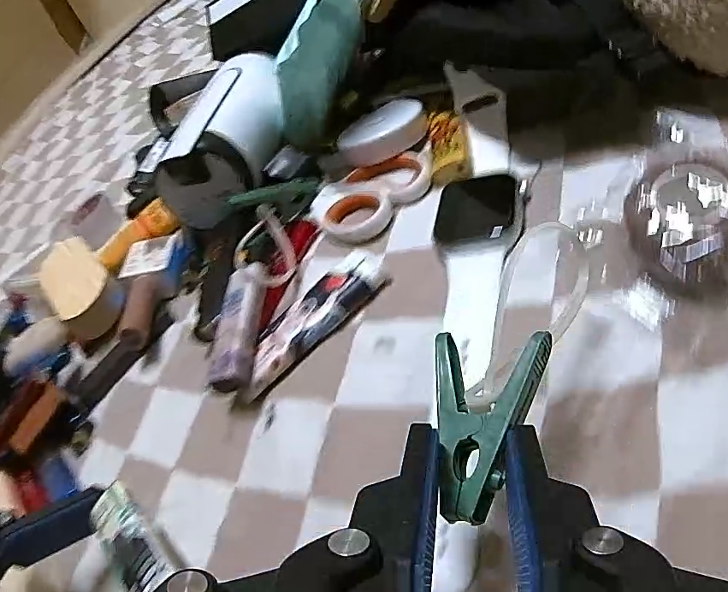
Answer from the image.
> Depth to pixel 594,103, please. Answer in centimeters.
Seen from the camera, pixel 594,103 lies at a depth of 23.9 cm.
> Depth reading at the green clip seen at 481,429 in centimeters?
The distance between the lens and the green clip seen at 481,429 is 11.9 cm.
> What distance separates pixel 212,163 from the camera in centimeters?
From the lens, pixel 212,163 is about 27.1 cm away.
